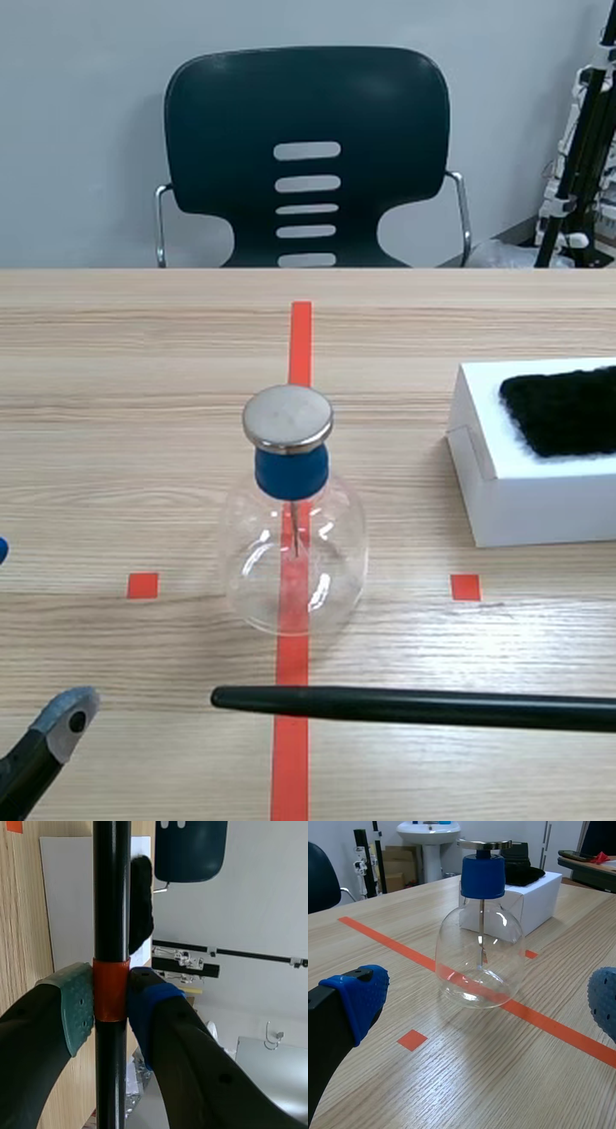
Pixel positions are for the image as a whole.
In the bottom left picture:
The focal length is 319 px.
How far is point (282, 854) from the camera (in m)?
1.26
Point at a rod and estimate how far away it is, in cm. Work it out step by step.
Location: (110, 874)
Edge pixels: (92, 970), (128, 970)
Span in pixels = 128 - 92 = 36 px
Real span ~ 1.3 cm
Distance from the camera = focal length * real span / span in pixels = 319 * 1.3 / 36 = 11.5 cm
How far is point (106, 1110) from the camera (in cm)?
12.8
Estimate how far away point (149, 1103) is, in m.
2.40
